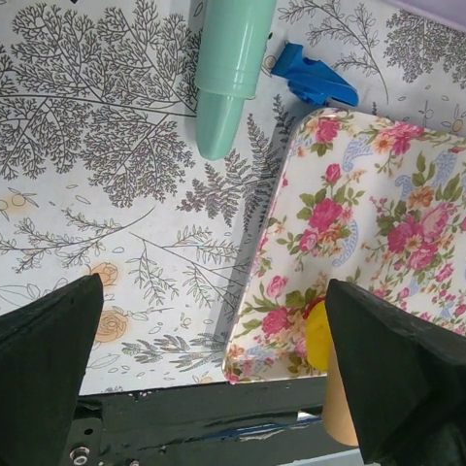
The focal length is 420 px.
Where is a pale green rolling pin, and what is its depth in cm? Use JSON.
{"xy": [243, 31], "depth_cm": 19.4}
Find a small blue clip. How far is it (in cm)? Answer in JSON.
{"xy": [317, 84], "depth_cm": 21.9}
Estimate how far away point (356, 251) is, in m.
0.321
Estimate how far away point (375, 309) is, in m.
0.108
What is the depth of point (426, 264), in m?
0.358
